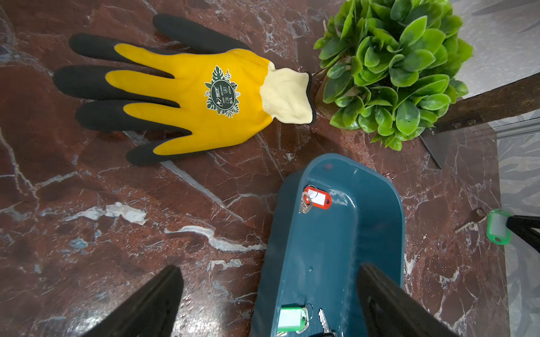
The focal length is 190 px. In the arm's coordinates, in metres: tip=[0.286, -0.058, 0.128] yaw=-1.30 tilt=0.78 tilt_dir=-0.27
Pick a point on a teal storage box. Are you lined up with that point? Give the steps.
Teal storage box: at (321, 257)
Where the gripper would land if it went straight down: (218, 238)
Offset right in the picture ≈ 0.137 m
Offset up in the picture ≈ -0.032 m
Picture right, in the arm's axes = (cos(yaw), sin(yaw)) = (cos(-1.30), sin(-1.30)) = (0.267, -0.964)
Picture up, in the arm's axes = (-sin(yaw), cos(yaw)) = (0.964, 0.267)
Move = offset right · picture right + offset up · picture up = 0.137 · (0.267, -0.964) + (-0.032) · (0.964, 0.267) = (0.006, -0.141) m
Target = tip + move = (0.286, -0.058) + (0.006, -0.141) = (0.292, -0.199) m
Distance to move = √(0.006² + (-0.141)²) = 0.141 m
Lined up (within 0.02 m)? 0.141 ≥ 0.02, so no
